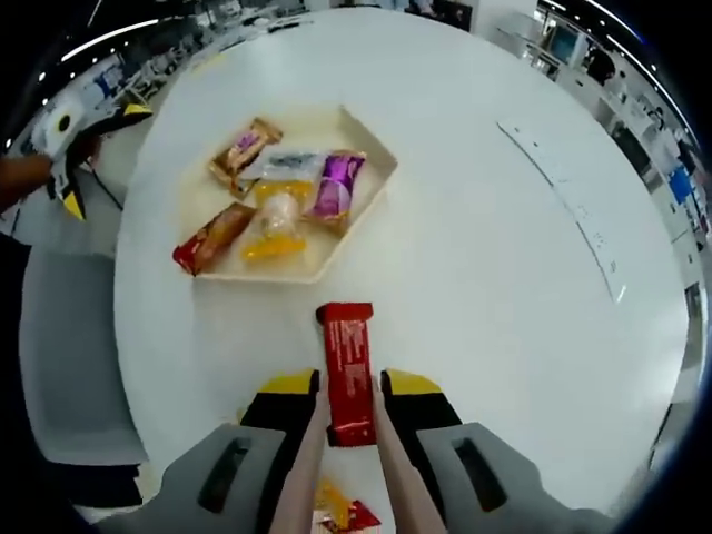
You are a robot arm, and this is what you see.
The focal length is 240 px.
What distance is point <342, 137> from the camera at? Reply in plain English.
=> Measured from the camera, point <342, 137> is 0.224 meters away.
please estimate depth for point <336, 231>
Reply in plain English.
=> Relative to the camera, point <336, 231> sits at a depth of 0.182 meters.
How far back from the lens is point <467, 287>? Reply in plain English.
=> The distance between the lens and point <467, 287> is 0.172 meters.
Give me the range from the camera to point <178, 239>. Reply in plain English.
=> Measured from the camera, point <178, 239> is 0.208 meters away.
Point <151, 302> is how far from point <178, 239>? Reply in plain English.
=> The estimated distance from point <151, 302> to point <178, 239> is 0.076 meters.
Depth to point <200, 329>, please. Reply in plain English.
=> Looking through the camera, point <200, 329> is about 0.173 meters away.
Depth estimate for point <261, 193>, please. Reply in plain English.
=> Along the camera's viewing axis, point <261, 193> is 0.195 meters out.
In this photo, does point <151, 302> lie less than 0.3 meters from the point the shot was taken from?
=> yep
